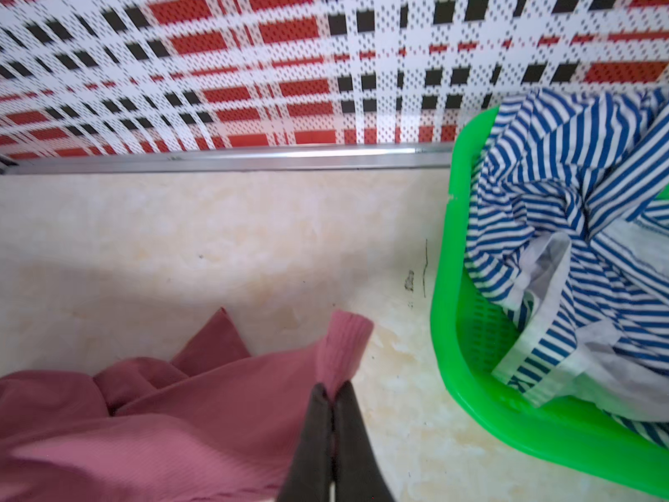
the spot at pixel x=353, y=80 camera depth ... 35.4 cm
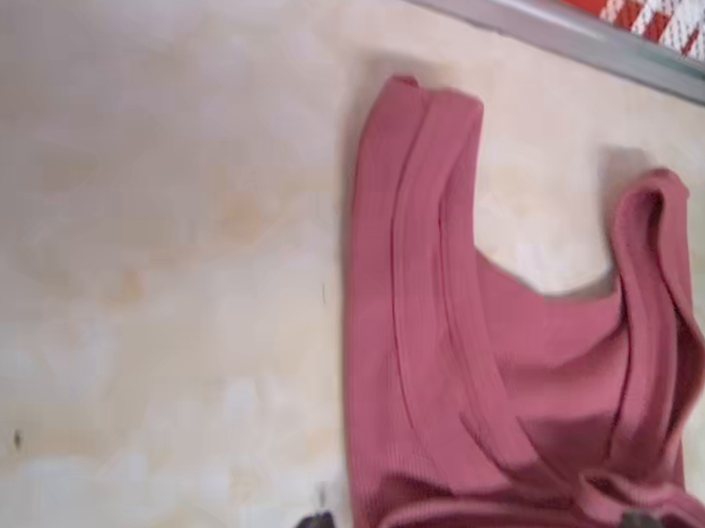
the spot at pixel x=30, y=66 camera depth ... 23.8 cm
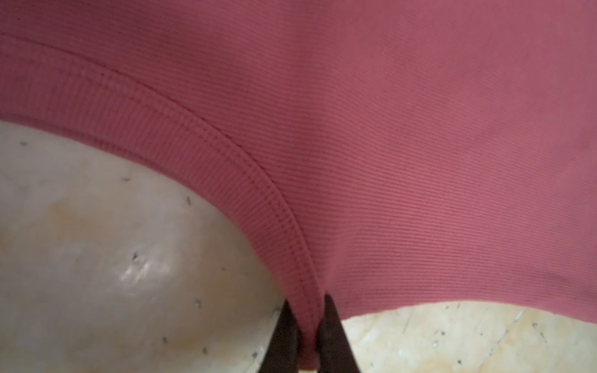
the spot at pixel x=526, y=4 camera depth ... 10.2 cm
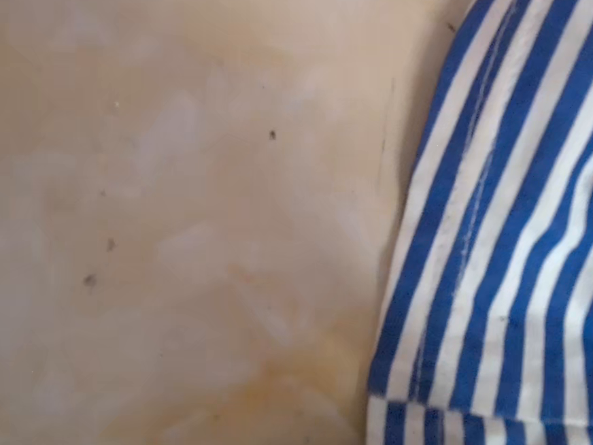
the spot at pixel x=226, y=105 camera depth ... 10.2 cm
